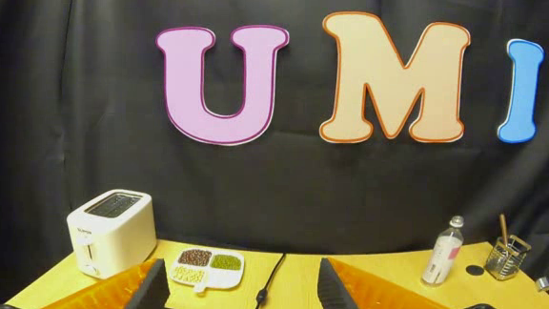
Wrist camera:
The point at [178, 54] is at a depth of 64.2cm.
Measured from the camera, the closer of the point at [363, 242] and the point at [441, 114] is the point at [441, 114].
The camera's distance to the point at [216, 245] comes out to 76.7cm.
The camera is separated from the point at [45, 135] by 63.5cm.
